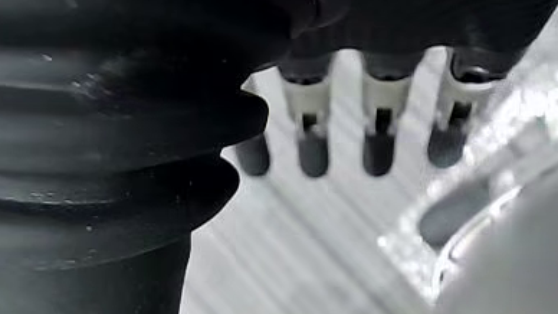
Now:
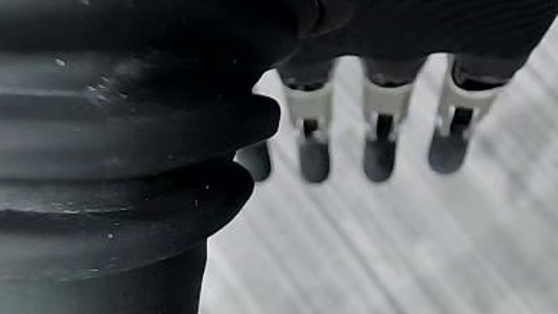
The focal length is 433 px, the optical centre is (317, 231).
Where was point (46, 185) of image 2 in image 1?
on the gripper
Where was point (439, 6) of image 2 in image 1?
on the gripper
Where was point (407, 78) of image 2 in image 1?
on the gripper
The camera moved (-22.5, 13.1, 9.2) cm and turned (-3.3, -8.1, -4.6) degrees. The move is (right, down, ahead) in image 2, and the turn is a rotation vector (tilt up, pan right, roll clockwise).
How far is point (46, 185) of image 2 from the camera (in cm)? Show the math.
Match in image 1: it moves with the camera, so can't triangulate
Estimated depth ≈ 4.8 cm
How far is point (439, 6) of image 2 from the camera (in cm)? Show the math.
Match in image 1: it moves with the camera, so can't triangulate
Estimated depth ≈ 8.0 cm
